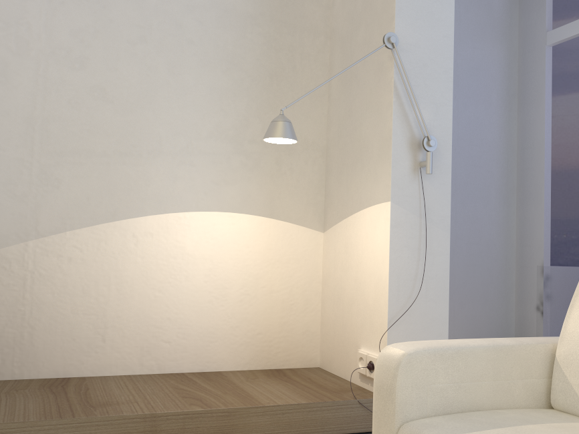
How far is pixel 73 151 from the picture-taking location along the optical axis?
2.96 metres

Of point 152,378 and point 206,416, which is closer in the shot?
point 206,416

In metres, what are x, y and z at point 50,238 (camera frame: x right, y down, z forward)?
(-1.19, 0.10, 2.91)

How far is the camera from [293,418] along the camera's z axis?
2.62 metres

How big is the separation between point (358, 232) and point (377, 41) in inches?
39.0

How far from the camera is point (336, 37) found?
3.47 m

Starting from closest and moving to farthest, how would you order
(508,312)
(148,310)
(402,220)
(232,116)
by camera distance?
(402,220), (148,310), (232,116), (508,312)

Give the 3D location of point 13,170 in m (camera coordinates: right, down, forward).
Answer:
(-1.35, -0.23, 2.85)

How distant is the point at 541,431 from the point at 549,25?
187 inches

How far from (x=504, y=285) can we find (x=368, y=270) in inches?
118

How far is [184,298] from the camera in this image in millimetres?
3159

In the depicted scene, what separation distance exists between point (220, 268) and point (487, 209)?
3145 millimetres

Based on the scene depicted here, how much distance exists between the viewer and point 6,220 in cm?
283

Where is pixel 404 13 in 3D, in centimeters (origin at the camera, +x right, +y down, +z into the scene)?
(56, -100, 292)

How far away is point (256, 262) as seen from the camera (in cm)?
333

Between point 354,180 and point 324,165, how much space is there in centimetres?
37

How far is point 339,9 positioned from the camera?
3.45 m

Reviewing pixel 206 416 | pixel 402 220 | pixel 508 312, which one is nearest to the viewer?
pixel 206 416

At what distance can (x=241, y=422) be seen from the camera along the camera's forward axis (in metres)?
2.52

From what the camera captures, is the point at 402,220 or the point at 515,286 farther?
the point at 515,286

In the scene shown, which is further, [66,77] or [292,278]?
[292,278]

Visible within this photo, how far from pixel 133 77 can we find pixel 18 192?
0.83 meters

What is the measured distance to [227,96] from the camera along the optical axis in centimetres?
329
